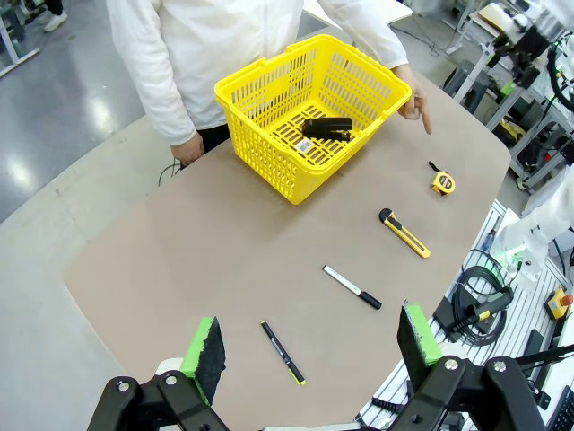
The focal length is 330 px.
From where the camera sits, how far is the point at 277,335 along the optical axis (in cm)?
55.7

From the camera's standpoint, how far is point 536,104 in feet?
6.372

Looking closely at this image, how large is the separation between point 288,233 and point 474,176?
1.888ft

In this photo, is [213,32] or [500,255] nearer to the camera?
[213,32]

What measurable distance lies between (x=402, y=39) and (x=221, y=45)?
2914 mm

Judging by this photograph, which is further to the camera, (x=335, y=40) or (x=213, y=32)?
(x=335, y=40)

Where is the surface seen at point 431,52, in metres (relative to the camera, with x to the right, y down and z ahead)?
(1.471, -1.680, 2.745)

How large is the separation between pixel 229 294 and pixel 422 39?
3.418 meters

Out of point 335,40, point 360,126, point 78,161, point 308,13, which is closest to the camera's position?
point 335,40

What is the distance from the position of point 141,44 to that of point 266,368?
2.029ft

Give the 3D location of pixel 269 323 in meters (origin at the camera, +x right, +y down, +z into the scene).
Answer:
(-0.029, 0.187, 0.565)

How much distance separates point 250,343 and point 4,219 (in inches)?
69.10

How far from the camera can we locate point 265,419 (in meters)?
0.487

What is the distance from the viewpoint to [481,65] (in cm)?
175.9

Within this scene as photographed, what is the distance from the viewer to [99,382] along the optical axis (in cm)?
112.3

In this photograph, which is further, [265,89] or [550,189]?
[550,189]

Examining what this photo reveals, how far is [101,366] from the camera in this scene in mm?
1156

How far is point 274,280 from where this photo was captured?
60.1 cm

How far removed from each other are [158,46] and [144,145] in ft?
4.293

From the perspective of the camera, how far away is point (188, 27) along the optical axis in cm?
51.5

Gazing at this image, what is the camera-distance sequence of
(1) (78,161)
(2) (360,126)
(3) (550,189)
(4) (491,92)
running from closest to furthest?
(2) (360,126)
(1) (78,161)
(3) (550,189)
(4) (491,92)

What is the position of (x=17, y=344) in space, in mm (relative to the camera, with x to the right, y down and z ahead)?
(-1293, 600, 1092)

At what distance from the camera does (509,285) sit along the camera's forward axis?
824 mm
